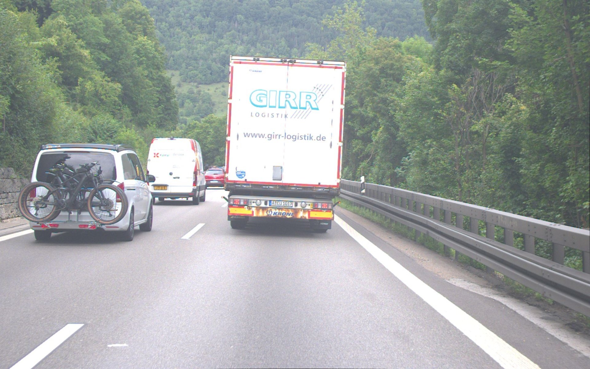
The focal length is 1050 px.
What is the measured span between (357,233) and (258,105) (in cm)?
522

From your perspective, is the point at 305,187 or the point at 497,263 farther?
the point at 305,187

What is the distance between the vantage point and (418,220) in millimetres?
22974

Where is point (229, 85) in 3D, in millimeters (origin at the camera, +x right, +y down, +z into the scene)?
(-1346, -2000, 22217)

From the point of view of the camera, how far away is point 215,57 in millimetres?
22207

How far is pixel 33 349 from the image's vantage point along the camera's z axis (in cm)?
853

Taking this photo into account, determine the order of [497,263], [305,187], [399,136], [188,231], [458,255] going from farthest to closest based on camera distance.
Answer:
[399,136]
[188,231]
[305,187]
[458,255]
[497,263]

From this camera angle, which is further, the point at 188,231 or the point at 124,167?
the point at 188,231

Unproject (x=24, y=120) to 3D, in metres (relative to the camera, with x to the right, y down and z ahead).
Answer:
(-7.46, -1.65, 29.25)

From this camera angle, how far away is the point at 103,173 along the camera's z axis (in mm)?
19041

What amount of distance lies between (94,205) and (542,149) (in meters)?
19.9

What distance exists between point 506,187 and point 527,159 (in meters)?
3.62

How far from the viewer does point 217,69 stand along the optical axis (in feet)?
72.8

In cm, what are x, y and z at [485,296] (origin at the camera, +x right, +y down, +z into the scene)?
(245, 146, 1343)

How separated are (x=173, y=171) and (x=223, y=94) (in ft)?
56.0

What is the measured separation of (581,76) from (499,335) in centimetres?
1583

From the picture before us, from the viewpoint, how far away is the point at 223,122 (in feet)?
72.8

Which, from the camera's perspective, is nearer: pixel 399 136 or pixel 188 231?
pixel 188 231

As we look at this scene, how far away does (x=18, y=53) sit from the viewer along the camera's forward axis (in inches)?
1156

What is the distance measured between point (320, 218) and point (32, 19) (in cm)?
1309

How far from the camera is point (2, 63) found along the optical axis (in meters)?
28.6

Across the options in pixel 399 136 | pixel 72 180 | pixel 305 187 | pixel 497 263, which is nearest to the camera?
pixel 497 263

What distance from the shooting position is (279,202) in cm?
2271
